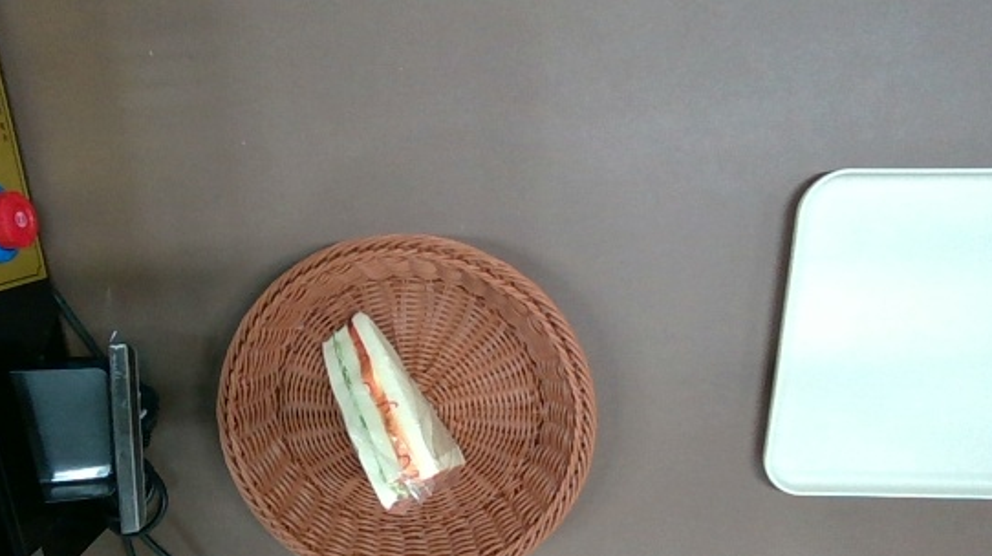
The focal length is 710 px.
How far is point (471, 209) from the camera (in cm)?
55.7
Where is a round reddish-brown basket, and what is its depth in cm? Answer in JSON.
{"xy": [509, 459], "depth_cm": 59.7}
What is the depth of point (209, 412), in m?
0.619
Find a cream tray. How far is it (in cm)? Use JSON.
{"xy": [903, 331], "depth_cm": 56.0}
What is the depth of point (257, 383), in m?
0.573
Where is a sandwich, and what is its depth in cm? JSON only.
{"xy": [390, 414], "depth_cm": 50.4}
